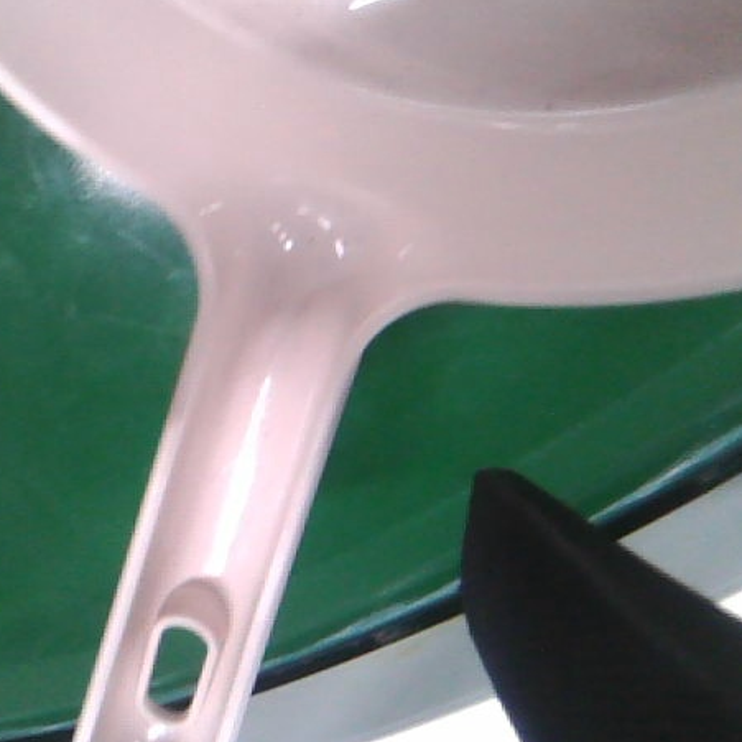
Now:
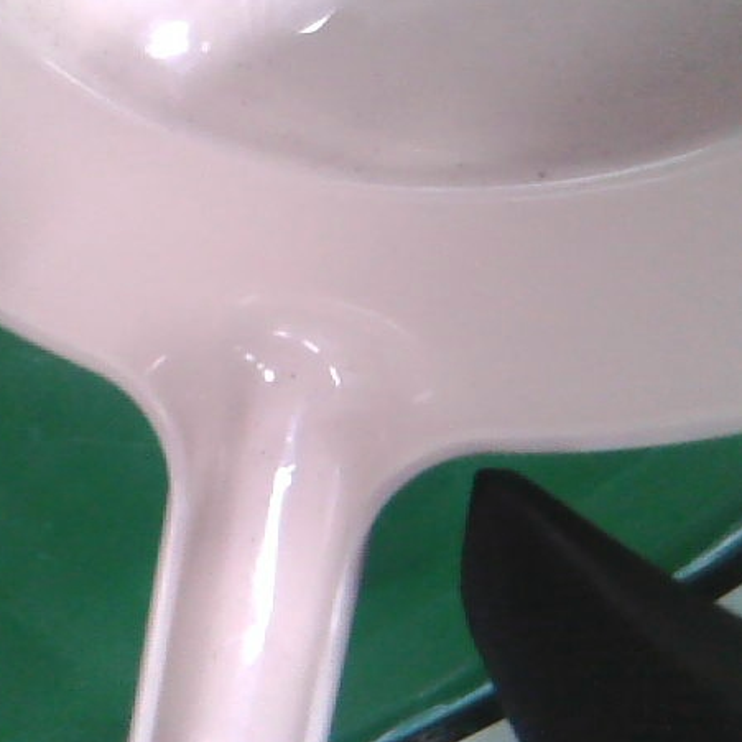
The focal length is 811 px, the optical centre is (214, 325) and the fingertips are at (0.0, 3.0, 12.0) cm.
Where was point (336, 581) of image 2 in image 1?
[319, 417]
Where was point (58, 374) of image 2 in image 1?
[100, 252]
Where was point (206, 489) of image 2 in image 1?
[228, 330]
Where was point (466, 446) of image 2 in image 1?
[439, 294]
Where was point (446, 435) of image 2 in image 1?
[423, 284]
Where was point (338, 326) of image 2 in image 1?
[348, 207]
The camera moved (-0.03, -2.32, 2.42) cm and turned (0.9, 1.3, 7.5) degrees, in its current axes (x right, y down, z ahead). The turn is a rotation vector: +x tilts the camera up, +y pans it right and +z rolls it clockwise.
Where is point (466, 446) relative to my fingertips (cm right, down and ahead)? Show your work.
Same point in image 1: (439, 294)
Lens distortion: small
Without the rotation = (439, 294) rotated by (-0.9, -1.3, -7.5) degrees = (414, 279)
Parallax in y = 279 − 446 = -167 px
Pixels from centre = 279 − 325 = -46 px
Depth = (focal length × move down − pixels from centre × move ahead) / parallax = (811 × (-2.32) − (-46) × 2.42) / (-167) = (-1881.52 − (-111.32)) / (-167) = -1770.2 / (-167) = 10.6 cm
Right of the camera = (x − centre x) × depth / focal length = (466 − 214) × 10.6 / 811 = 3.3 cm
Down from the camera = (y − centre y) × depth / focal length = (446 − 325) × 10.6 / 811 = 1.6 cm
From the fingertips = (right, down, depth) − fingertips = (3.3, 1.6, 10.6) − (0.0, 3.0, 12.0) = (3.3, -1.4, -1.4) cm
Would the fingertips close on that exact spot? no
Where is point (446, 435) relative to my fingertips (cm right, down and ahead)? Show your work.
Same point in image 1: (423, 284)
Lens distortion: small
Without the rotation = (423, 284) rotated by (-0.9, -1.3, -7.5) degrees = (397, 271)
Parallax in y = 271 − 435 = -164 px
Pixels from centre = 271 − 325 = -54 px
Depth = (focal length × move down − pixels from centre × move ahead) / parallax = (811 × (-2.32) − (-54) × 2.42) / (-164) = (-1881.52 − (-130.68)) / (-164) = -1750.84 / (-164) = 10.7 cm
Right of the camera = (x − centre x) × depth / focal length = (446 − 214) × 10.7 / 811 = 3.1 cm
Down from the camera = (y − centre y) × depth / focal length = (435 − 325) × 10.7 / 811 = 1.5 cm
From the fingertips = (right, down, depth) − fingertips = (3.1, 1.5, 10.7) − (0.0, 3.0, 12.0) = (3.1, -1.5, -1.3) cm
Would the fingertips close on that exact spot? no
